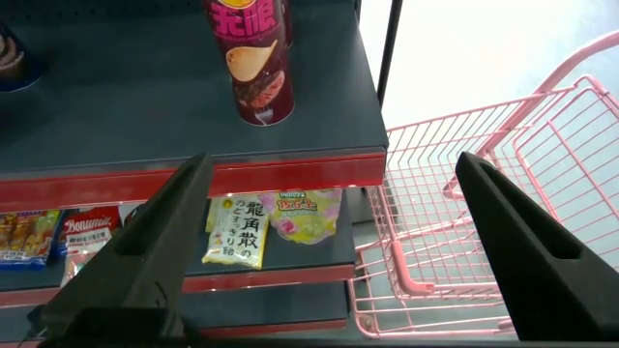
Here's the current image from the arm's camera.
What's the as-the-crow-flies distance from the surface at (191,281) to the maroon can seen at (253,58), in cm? 58 centimeters.
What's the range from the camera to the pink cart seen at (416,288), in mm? 454 millimeters.
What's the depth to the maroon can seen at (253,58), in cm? 27 centimeters.
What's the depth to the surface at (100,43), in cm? 46 centimeters.
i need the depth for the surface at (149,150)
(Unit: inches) 13 inches.
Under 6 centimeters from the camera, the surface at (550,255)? No.
